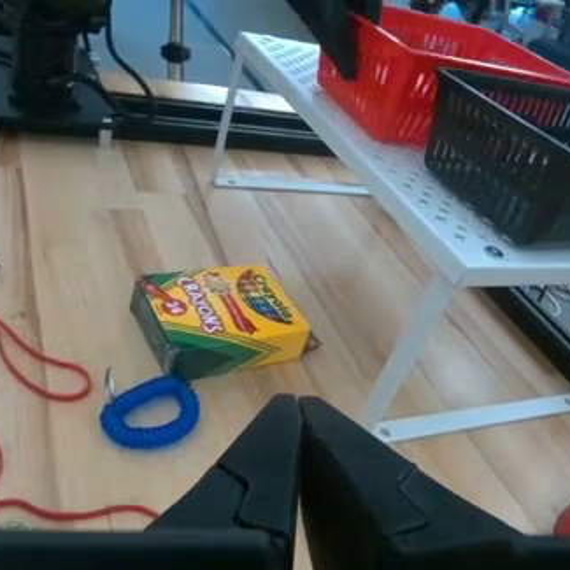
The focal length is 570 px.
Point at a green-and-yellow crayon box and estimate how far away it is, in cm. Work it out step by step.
Position in the image: (223, 323)
Edges: (143, 329), (300, 312)
Size in the image = √((300 - 143)² + (329 - 312)²) = 158 px
True size ≈ 10.3 cm
Depth = focal length · true size / size in the image = 570 · 10.3 / 158 = 37.2 cm
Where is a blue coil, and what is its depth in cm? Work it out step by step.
Position in the image: (163, 386)
Edges: (109, 438), (195, 395)
Size in the image = √((195 - 109)² + (438 - 395)²) = 96 px
True size ≈ 5.4 cm
Depth = focal length · true size / size in the image = 570 · 5.4 / 96 = 32.1 cm
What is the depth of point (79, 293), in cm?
38.2
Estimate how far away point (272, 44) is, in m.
0.456
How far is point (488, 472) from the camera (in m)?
0.353
